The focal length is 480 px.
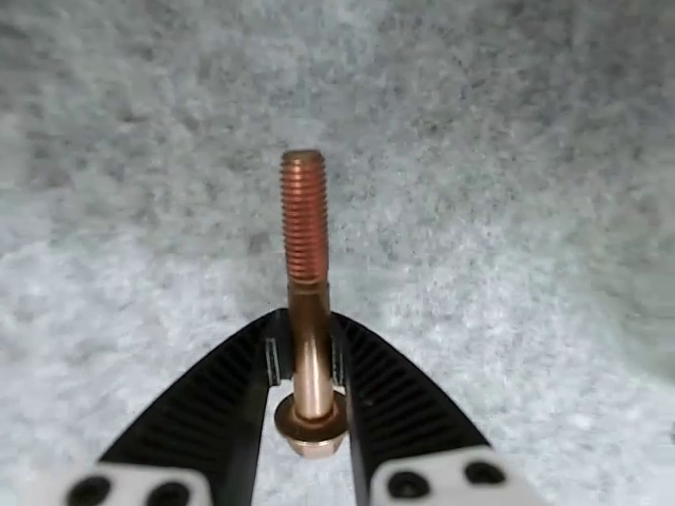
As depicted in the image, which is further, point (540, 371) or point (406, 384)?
point (540, 371)

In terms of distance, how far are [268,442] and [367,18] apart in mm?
141

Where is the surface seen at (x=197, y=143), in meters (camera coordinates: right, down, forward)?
(-0.034, -0.028, 0.128)

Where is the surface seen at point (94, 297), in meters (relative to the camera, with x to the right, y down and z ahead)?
(-0.070, 0.015, 0.146)

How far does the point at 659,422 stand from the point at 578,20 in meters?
0.14

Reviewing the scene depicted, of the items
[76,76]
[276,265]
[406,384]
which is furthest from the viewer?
[276,265]

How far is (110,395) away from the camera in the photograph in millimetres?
162

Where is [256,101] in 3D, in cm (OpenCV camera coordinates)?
(-1.8, -3.8, 12.4)

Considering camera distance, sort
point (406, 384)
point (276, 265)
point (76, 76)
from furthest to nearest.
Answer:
point (276, 265) → point (76, 76) → point (406, 384)

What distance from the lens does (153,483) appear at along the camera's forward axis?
7.2 centimetres

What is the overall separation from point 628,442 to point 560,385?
4.0 centimetres

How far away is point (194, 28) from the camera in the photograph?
0.384 feet

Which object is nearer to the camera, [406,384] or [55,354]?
[406,384]

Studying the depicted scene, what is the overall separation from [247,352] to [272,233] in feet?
0.13

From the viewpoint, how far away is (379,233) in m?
0.14

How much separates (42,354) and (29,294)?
2.2 cm

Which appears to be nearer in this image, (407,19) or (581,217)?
(407,19)

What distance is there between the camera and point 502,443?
174 millimetres

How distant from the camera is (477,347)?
0.515 ft

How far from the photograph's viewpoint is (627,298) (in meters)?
0.15

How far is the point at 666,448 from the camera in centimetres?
17.5

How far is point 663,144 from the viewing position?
0.13 metres
